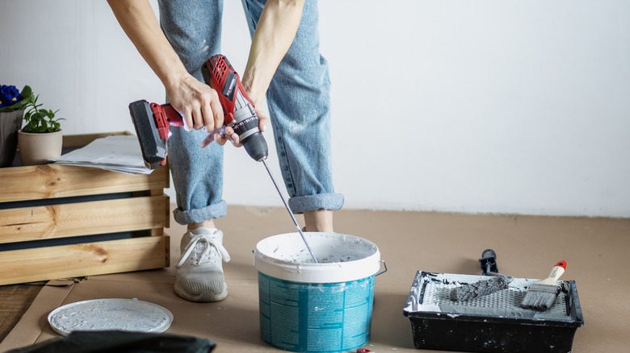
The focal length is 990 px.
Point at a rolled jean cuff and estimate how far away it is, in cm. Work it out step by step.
Position in the image: (316, 202)
Endpoints: (289, 205), (342, 200)
Apparent span = sqrt((342 - 289)^2 + (205 - 200)^2) = 53 px
Actual span ≈ 12.2 cm
Distance = focal length * actual span / apparent span = 990 * 12.2 / 53 = 227.9 cm
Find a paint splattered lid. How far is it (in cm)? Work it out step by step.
Position in the image: (110, 316)
Endpoints: (48, 317), (171, 316)
Apparent span = sqrt((171 - 48)^2 + (317 - 316)^2) = 123 px
Actual span ≈ 26.0 cm
Distance = focal length * actual span / apparent span = 990 * 26.0 / 123 = 209.3 cm
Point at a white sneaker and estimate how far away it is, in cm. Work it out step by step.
Position in the image: (202, 266)
Endpoints: (199, 301), (204, 226)
Apparent span = sqrt((204 - 199)^2 + (301 - 226)^2) = 75 px
Actual span ≈ 17.1 cm
Distance = focal length * actual span / apparent span = 990 * 17.1 / 75 = 225.7 cm
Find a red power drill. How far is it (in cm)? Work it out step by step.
Position in the image: (233, 117)
Endpoints: (136, 101), (266, 146)
Apparent span = sqrt((266 - 136)^2 + (146 - 101)^2) = 138 px
Actual span ≈ 27.7 cm
Distance = focal length * actual span / apparent span = 990 * 27.7 / 138 = 198.7 cm
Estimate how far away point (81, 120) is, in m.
2.950
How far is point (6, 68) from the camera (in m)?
2.884
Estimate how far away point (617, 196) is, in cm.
299.0
